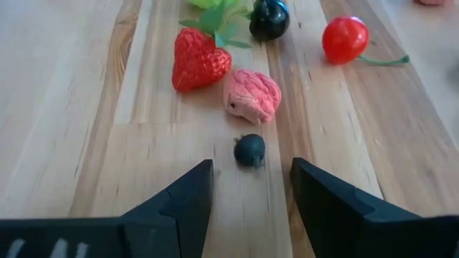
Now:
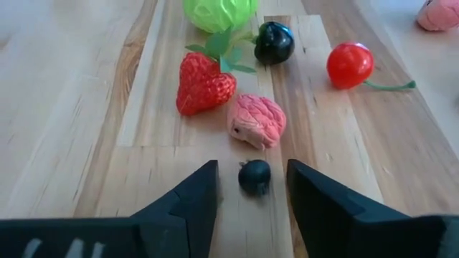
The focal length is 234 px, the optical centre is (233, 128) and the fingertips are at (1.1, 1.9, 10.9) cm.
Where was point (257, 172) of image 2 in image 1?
[252, 147]
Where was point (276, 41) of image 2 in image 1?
[271, 17]
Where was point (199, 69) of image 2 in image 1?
[194, 44]
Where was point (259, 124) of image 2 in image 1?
[255, 99]
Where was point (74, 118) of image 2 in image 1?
[70, 99]
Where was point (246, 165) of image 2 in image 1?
[241, 140]
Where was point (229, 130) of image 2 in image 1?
[226, 106]
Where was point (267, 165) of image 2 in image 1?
[262, 139]
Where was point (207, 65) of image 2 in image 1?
[202, 40]
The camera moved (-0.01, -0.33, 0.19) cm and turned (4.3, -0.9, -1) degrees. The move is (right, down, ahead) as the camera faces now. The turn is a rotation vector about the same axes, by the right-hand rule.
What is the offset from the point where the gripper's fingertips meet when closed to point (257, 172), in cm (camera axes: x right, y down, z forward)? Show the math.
Same point in image 1: (252, 147)
Lens distortion: small
With the camera's turn undone = (252, 147) rotated by (-4.3, 0.9, 1) degrees = (255, 165)
Shift in y = 165 - 172 = -7 px, too small to triangulate
Estimated depth: about 10.1 cm
Right of the camera = (x - centre x) * depth / focal length = (257 - 233) * 10.1 / 234 = 1.0 cm
Down from the camera = (y - centre y) * depth / focal length = (172 - 128) * 10.1 / 234 = 1.9 cm
Offset = (right, down, depth) - fingertips = (1.0, 1.9, 10.1) - (1.1, 1.9, 10.9) = (-0.1, 0.0, -0.8) cm
Would the fingertips close on that exact spot? yes
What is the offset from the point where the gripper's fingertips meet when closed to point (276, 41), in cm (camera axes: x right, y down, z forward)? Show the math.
Same point in image 1: (271, 17)
Lens distortion: small
With the camera's turn undone = (271, 17) rotated by (-4.3, 0.9, 1) degrees = (275, 38)
Shift in y = 38 - 41 = -3 px, too small to triangulate
Estimated depth: about 13.9 cm
Right of the camera = (x - centre x) * depth / focal length = (276 - 233) * 13.9 / 234 = 2.6 cm
Down from the camera = (y - centre y) * depth / focal length = (41 - 128) * 13.9 / 234 = -5.2 cm
Offset = (right, down, depth) - fingertips = (2.6, -5.2, 13.9) - (1.1, 1.9, 10.9) = (1.5, -7.1, 3.0) cm
Would the fingertips close on that exact spot? no
